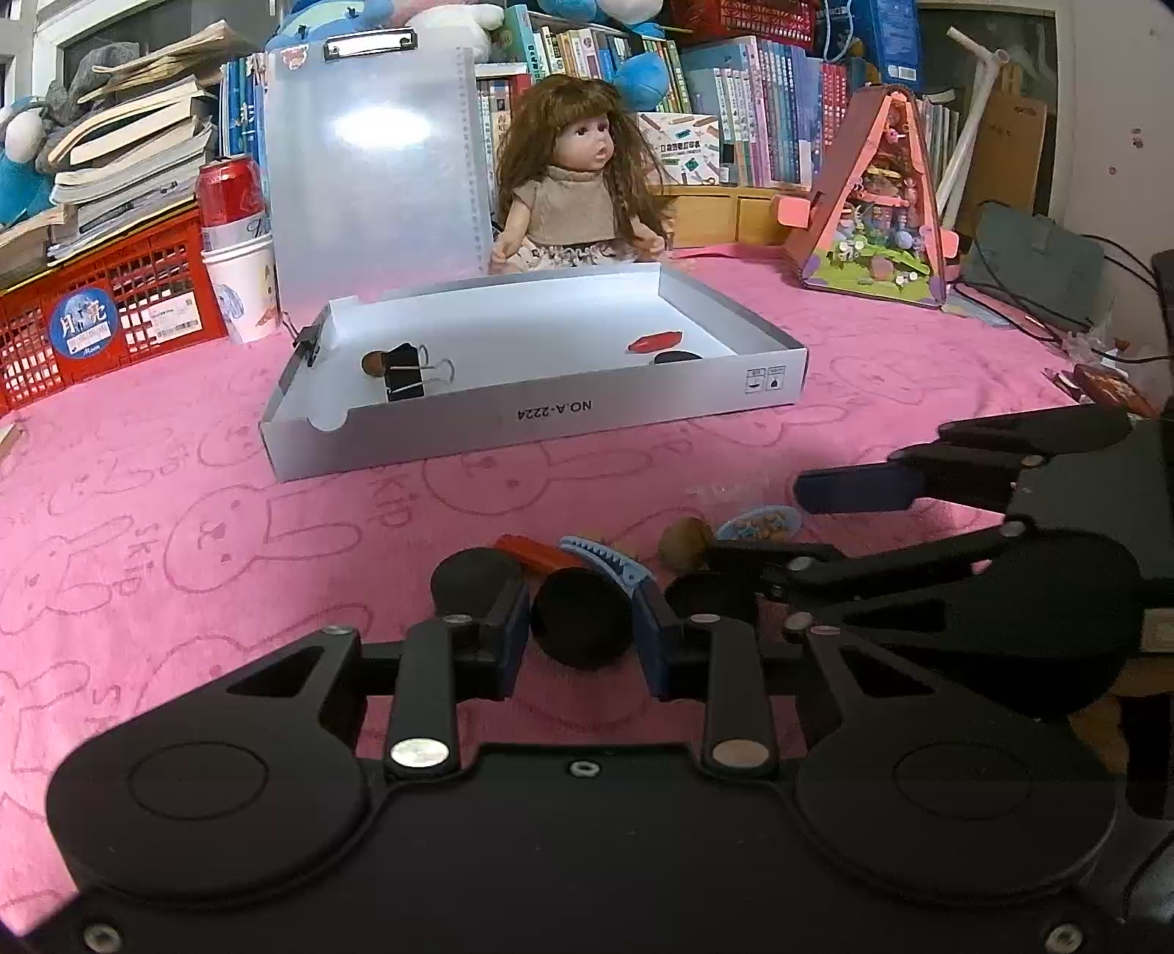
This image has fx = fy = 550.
Tell me the x, y and z of the small brown walnut-like ball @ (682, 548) as seen from the camera, in mm, with x right, y down, z forward. 36, 31, 195
